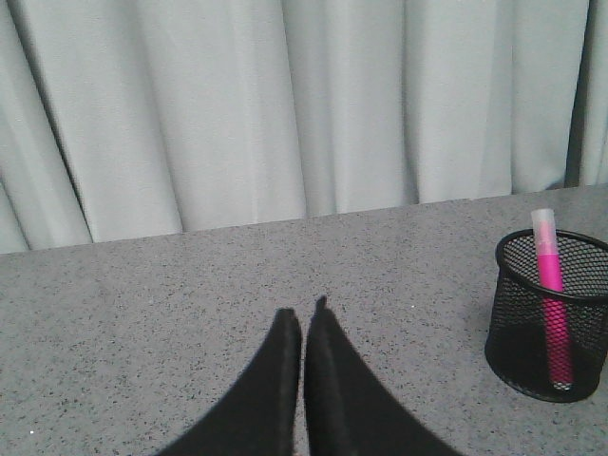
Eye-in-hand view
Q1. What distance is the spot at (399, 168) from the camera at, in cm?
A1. Close to 60.5 cm.

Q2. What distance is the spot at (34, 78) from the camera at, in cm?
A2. It's 49.5 cm away.

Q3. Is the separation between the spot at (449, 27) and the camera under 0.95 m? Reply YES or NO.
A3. YES

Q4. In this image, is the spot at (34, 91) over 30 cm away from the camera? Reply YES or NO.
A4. YES

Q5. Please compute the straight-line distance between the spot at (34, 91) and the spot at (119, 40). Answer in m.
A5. About 0.104 m.

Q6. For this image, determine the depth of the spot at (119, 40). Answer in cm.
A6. About 47.9 cm.

